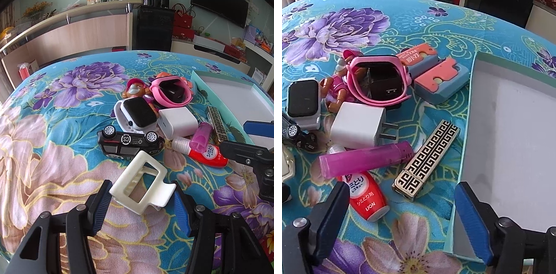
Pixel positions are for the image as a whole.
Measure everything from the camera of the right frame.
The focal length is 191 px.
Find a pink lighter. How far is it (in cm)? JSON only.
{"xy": [367, 160], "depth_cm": 14.8}
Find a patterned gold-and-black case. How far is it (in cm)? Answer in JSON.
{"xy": [428, 160], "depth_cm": 15.7}
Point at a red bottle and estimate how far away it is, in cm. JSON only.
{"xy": [367, 197], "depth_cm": 13.6}
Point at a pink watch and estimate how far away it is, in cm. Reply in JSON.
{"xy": [381, 84], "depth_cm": 17.8}
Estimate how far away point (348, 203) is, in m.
0.11
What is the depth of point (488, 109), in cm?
20.1
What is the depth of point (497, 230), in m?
0.07
